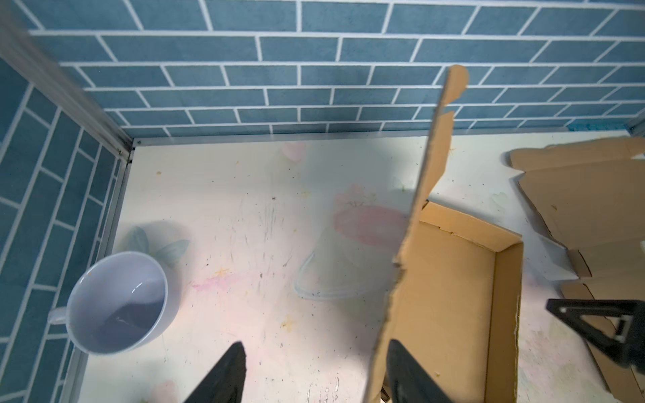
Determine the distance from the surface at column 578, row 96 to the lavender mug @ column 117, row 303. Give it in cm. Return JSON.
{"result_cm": 93.4}
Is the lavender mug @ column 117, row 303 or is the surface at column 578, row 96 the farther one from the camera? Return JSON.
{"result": "surface at column 578, row 96"}
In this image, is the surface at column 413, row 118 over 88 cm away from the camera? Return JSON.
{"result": false}
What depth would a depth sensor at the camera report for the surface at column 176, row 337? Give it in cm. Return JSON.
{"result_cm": 34.2}
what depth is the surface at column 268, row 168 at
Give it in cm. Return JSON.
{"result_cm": 45.2}
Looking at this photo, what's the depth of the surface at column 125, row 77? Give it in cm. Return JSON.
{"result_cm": 37.0}
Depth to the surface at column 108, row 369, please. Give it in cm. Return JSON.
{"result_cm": 32.4}
